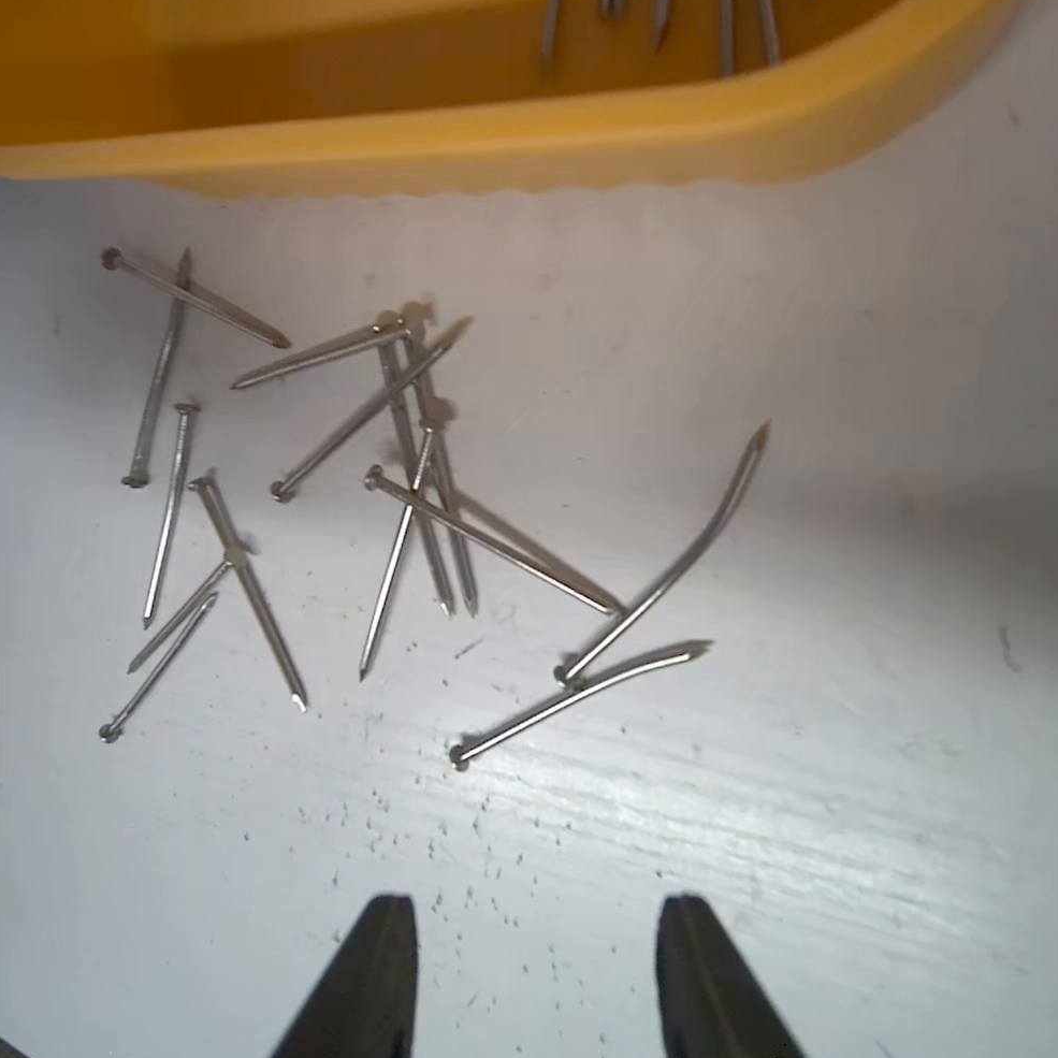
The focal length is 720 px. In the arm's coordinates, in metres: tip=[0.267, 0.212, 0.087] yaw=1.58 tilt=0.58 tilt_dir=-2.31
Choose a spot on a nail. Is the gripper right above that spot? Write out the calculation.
Nail: at (691, 650)
Going straight down, the gripper lands at: (686, 729)
Error right in the picture ≈ 0.001 m
Error up in the picture ≈ 0.017 m
Picture right, in the arm's axes = (cos(yaw), sin(yaw)) = (cos(1.58), sin(1.58)) = (-0.009, 1.000)
Picture up, in the arm's axes = (-sin(yaw), cos(yaw)) = (-1.000, -0.009)
Move = error right × picture right + error up × picture up = 0.001 × (-0.009, 1.000) + 0.017 × (-1.000, -0.009) = (-0.017, 0.001) m
Goal = tip + move = (0.267, 0.212) + (-0.017, 0.001) = (0.250, 0.213) m
Distance to move = √((-0.017)² + 0.001²) = 0.017 m
Lined up (within 0.02 m)? 0.017 < 0.02, so yes
